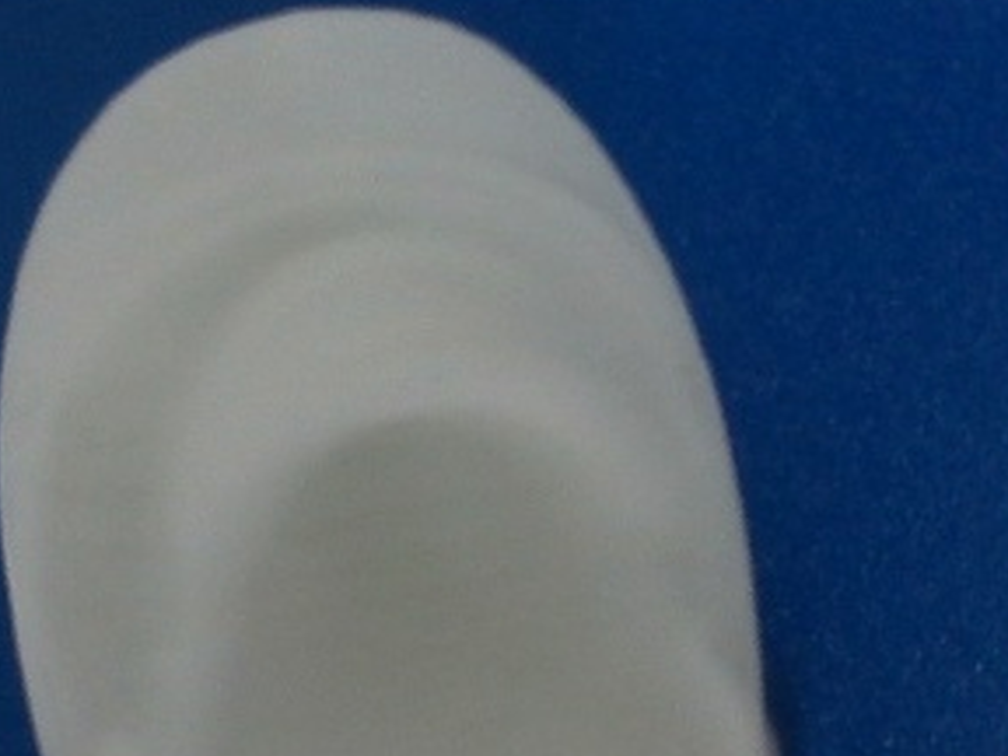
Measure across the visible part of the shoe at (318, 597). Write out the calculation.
Physical size ≈ 6.4 cm
Endpoints: (14, 616), (751, 571)
Size in pixels = √((751 - 14)² + (616 - 571)²) = 738 px
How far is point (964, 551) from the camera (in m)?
0.139
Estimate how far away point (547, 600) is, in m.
0.124
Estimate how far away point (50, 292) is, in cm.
13.5
